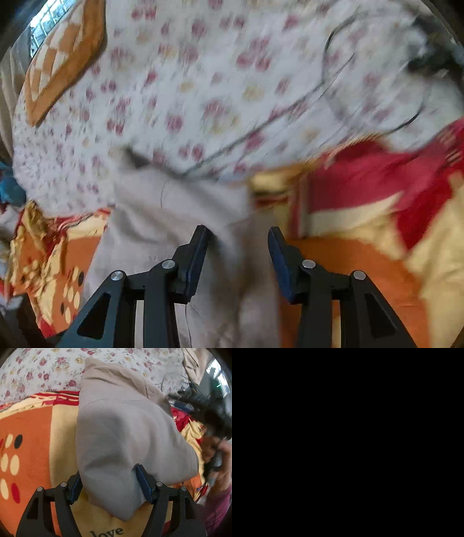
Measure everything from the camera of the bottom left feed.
[request] How much farther off is the orange-and-cream plush blanket at x=36, y=435 than the spot at pixel x=117, y=490?
A: 6.7 cm B: 10.7 cm C: 4.2 cm D: 16.9 cm
[reply] C
[request] Taking depth into account, what's the distance between the orange-and-cream plush blanket at x=36, y=435 and the spot at pixel x=121, y=494?
A: 30.8 cm B: 17.4 cm
[reply] B
[request] So how far away from us is the spot at pixel x=59, y=412 in this picture?
A: 100.0 cm B: 30.9 cm C: 17.2 cm D: 55.6 cm
[reply] C
[request] Out of the spot at pixel x=69, y=453 and the spot at pixel x=69, y=490, which is closer in?
A: the spot at pixel x=69, y=453 B: the spot at pixel x=69, y=490
[reply] B
[request] what depth is the spot at pixel x=121, y=494 at
A: 8.3 cm B: 5.3 cm C: 12.9 cm
[reply] A
[request] Checking: how far is the spot at pixel x=71, y=382 from my camera right now?
A: 6.1 cm B: 11.0 cm C: 20.0 cm
[reply] C
